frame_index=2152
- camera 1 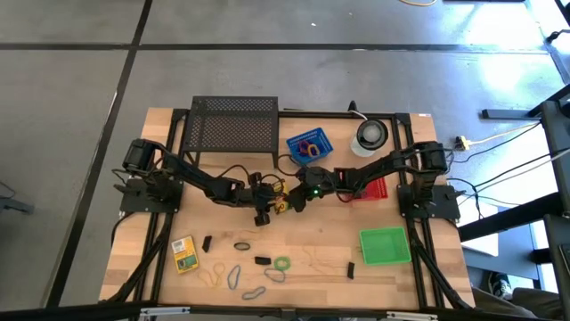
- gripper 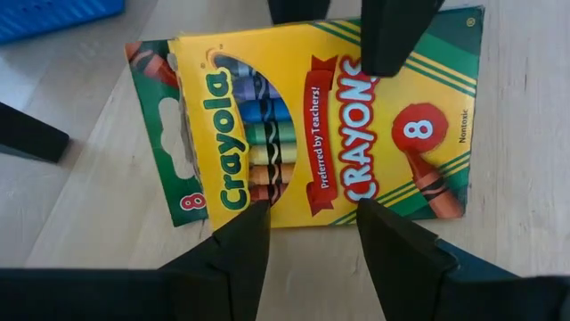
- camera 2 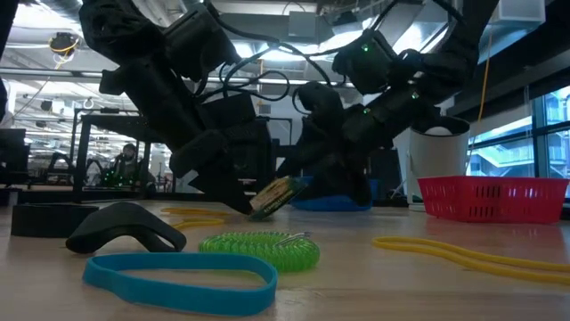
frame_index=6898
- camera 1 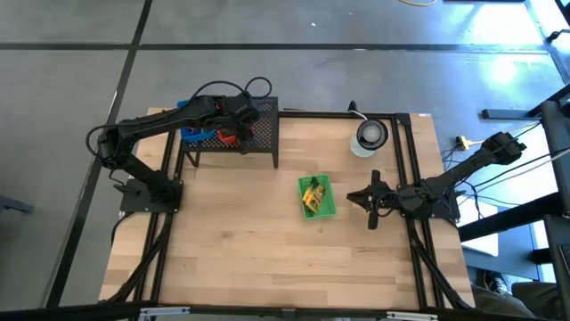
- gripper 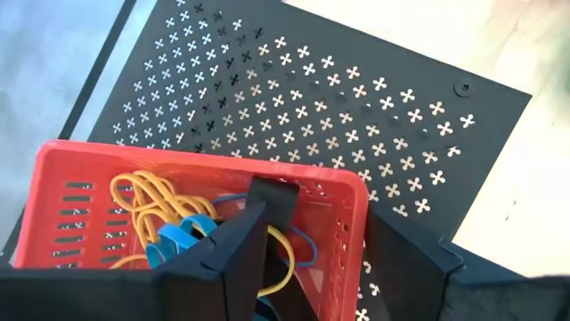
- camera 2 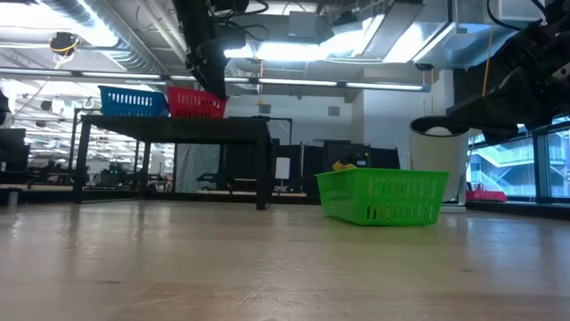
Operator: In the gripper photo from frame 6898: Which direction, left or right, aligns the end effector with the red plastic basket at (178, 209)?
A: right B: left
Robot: B
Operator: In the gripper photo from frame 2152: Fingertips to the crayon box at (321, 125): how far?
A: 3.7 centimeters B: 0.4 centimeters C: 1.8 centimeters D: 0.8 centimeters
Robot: A
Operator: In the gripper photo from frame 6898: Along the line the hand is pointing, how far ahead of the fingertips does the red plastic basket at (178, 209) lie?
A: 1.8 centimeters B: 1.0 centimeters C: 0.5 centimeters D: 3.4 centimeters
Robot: D
